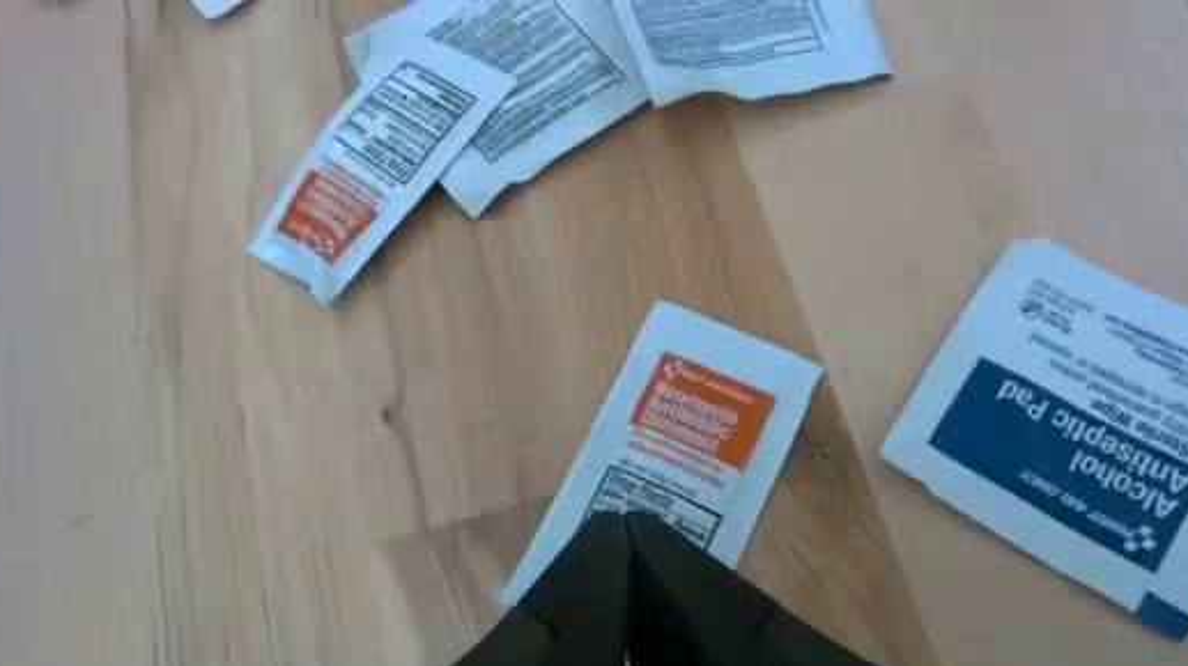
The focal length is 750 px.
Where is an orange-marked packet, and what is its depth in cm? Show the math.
Position in the image: (704, 409)
Edge pixels: (586, 444), (751, 530)
Span in the image = sqrt((751 - 586)**2 + (530 - 444)**2) = 186 px
Actual span ~ 3.1 cm
Distance from the camera = focal length * actual span / span in the image = 750 * 3.1 / 186 = 12.5 cm
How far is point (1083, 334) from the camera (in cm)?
12.0
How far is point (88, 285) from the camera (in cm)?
16.0
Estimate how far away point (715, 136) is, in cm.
14.3
